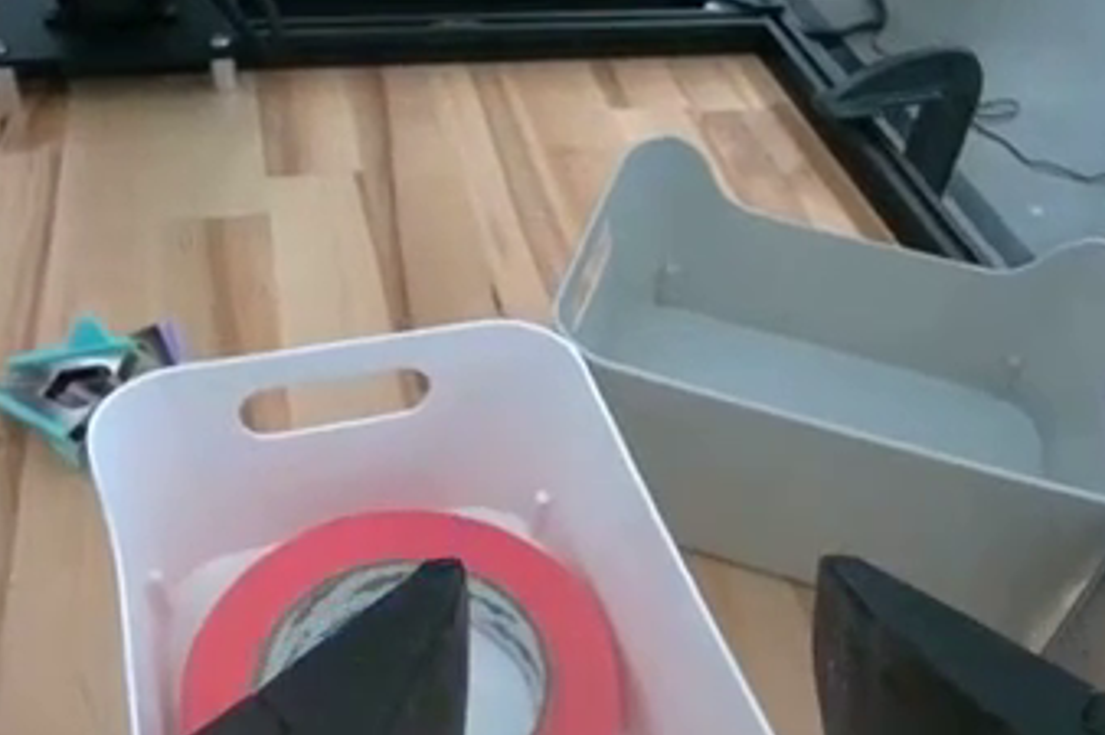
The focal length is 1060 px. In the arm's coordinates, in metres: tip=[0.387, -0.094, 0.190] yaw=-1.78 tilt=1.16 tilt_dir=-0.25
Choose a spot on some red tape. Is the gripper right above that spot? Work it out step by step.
Red tape: at (567, 684)
Where the gripper would land: below the image
Gap right in the image: about 0.009 m
Gap up in the image: about 0.095 m
Image right, in the arm's axes = (cos(yaw), sin(yaw)) = (cos(-1.78), sin(-1.78)) = (-0.208, -0.978)
Image up, in the arm's axes = (-sin(yaw), cos(yaw)) = (0.978, -0.208)
Move = gap right * image right + gap up * image up = 0.009 * (-0.208, -0.978) + 0.095 * (0.978, -0.208) = (0.091, -0.029) m
New position = tip + move = (0.387, -0.094) + (0.091, -0.029) = (0.478, -0.123) m
Distance to move = sqrt(0.091^2 + (-0.029)^2) = 0.096 m
Lined up (within 0.02 m)? 0.096 >= 0.02, so no
